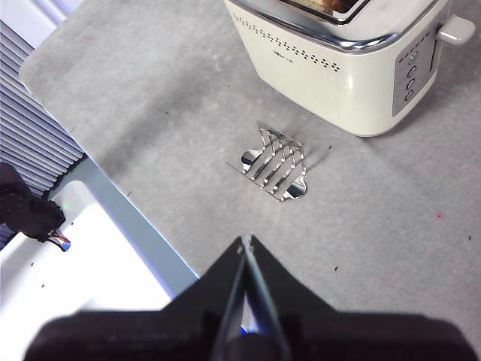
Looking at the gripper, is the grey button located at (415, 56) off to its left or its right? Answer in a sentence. Aligning the TCP with the grey button located at (415, 56) requires a shift to the right.
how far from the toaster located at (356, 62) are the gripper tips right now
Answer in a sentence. The toaster located at (356, 62) is located 26.2 cm from the end effector's fingertips.
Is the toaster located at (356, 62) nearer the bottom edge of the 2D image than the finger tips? No.
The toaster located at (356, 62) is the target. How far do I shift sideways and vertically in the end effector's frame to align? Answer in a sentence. Aligning the claw with the toaster located at (356, 62) in the end effector's frame takes 10.3 cm right and 5.9 cm up.
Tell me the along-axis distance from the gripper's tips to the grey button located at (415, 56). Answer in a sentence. Moving straight along its axis, the tool tip reaches the level of the grey button located at (415, 56) after 25.5 cm.
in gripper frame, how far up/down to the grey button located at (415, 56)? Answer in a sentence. The up/down move of the end effector in its own frame that lines it up with the grey button located at (415, 56) is 6.4 cm up.
